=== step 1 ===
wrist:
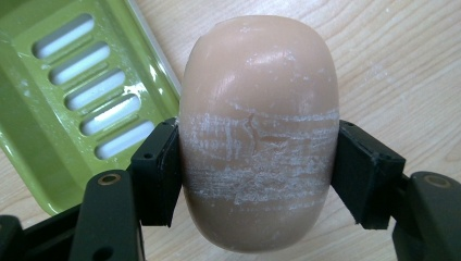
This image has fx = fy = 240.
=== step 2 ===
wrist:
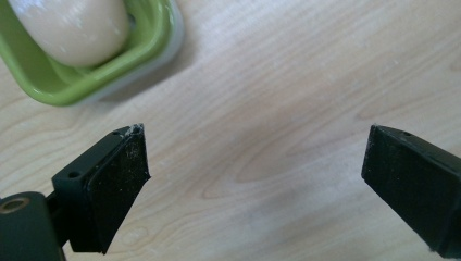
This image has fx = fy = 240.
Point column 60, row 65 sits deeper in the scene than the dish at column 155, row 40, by 2.6 cm.
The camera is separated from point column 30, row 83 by 12.7 cm.
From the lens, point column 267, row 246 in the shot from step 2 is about 17.3 cm away.
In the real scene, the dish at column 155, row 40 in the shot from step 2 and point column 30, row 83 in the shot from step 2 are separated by 7.5 cm, point to point.
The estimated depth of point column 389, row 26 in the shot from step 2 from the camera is 13.6 cm.
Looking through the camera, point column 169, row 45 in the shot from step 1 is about 14.5 cm away.
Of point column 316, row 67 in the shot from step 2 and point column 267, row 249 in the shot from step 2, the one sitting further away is point column 267, row 249 in the shot from step 2.
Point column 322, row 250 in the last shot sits 17.0 cm from the camera.
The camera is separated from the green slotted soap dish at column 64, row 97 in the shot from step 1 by 14.3 cm.
